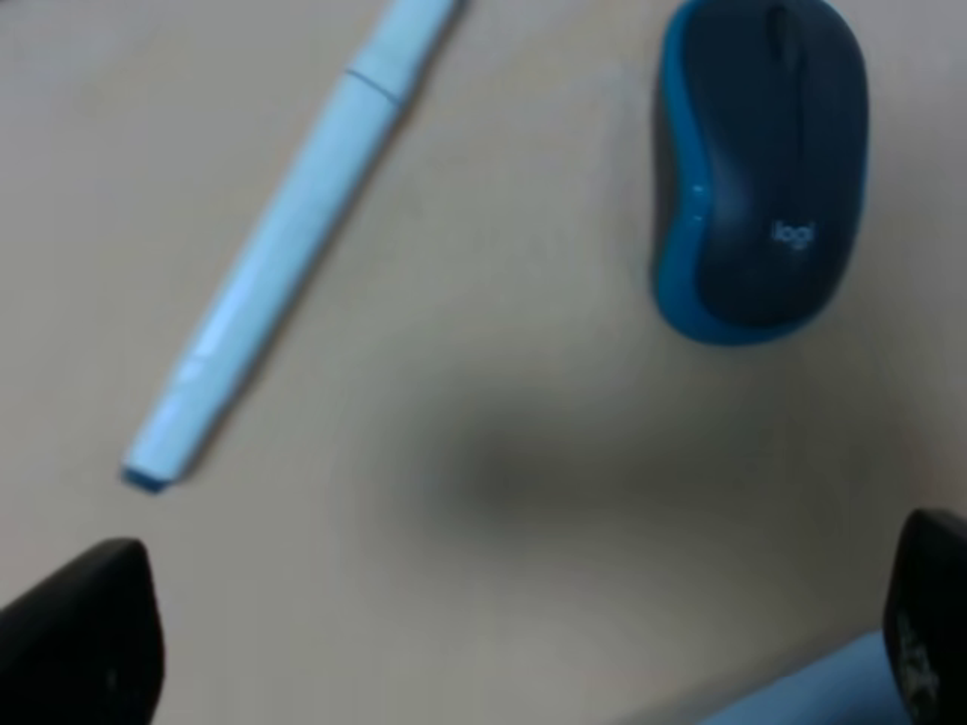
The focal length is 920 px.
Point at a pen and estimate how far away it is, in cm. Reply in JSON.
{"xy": [286, 240], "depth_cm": 24.3}
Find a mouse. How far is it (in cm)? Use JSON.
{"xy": [762, 166], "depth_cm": 23.7}
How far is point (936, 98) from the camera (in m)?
0.28
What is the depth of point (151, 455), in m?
0.24
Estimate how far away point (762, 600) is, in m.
0.30
